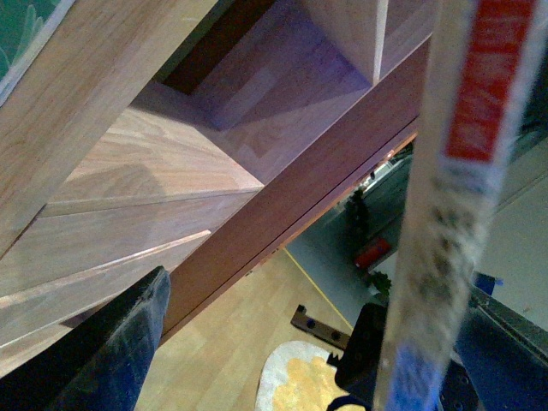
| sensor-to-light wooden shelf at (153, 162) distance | 43.6 centimetres |
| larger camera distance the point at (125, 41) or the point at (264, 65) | The point at (264, 65) |
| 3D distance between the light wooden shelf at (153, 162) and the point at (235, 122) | 39.1 centimetres |
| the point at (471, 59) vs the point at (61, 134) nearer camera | The point at (471, 59) |
